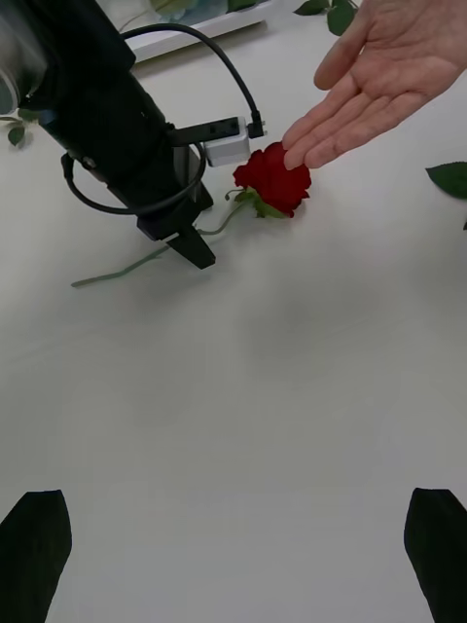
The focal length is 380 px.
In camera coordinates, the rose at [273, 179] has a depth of 16.2 in.
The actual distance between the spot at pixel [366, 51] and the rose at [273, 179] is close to 5.8 in.
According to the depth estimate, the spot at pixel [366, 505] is 12.4 in from the camera.
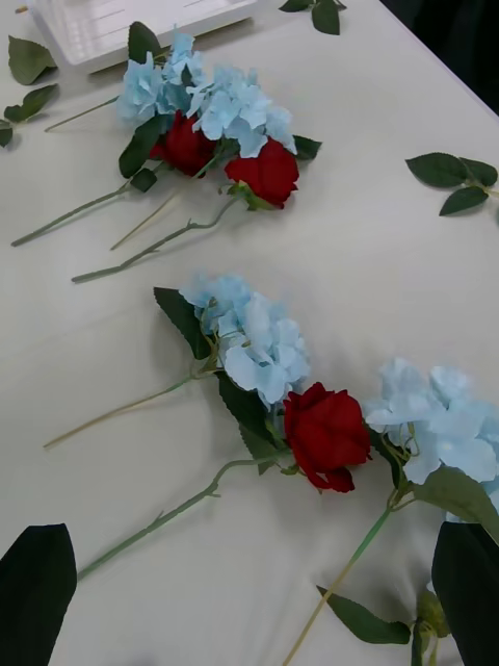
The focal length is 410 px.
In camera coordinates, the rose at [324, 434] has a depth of 12.7 in.
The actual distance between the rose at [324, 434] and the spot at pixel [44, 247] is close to 17.6 in.
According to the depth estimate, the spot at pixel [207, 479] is 15.4 in from the camera.
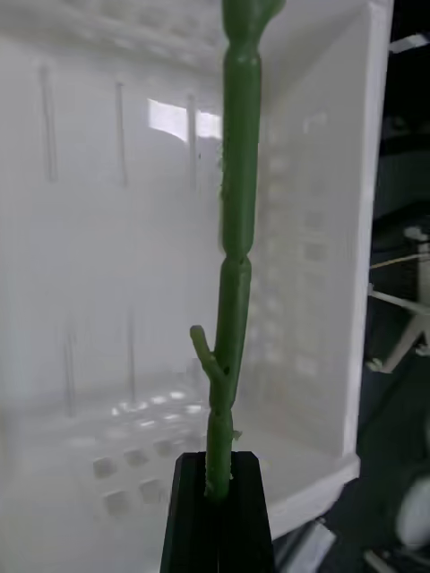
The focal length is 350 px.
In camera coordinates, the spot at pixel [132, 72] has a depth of 10.1 in.
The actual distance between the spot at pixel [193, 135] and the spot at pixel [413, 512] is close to 103.5 in.
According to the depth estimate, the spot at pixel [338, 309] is 10.9 in from the camera.
